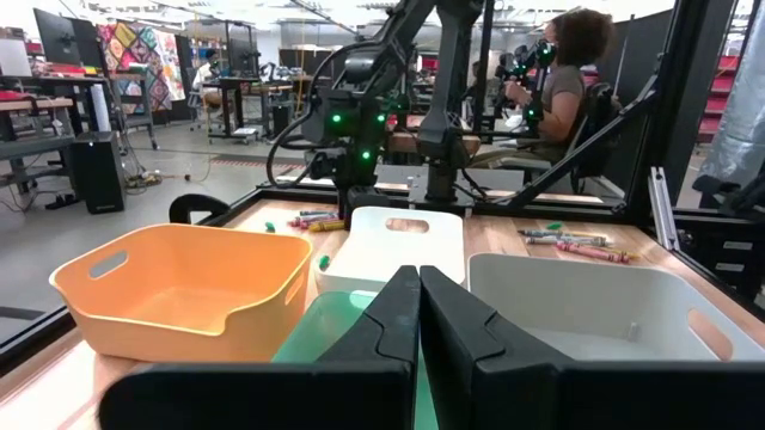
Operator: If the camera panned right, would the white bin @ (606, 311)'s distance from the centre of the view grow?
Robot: no
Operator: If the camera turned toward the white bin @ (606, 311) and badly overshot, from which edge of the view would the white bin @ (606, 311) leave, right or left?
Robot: left
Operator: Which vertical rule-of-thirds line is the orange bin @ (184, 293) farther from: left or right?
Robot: right
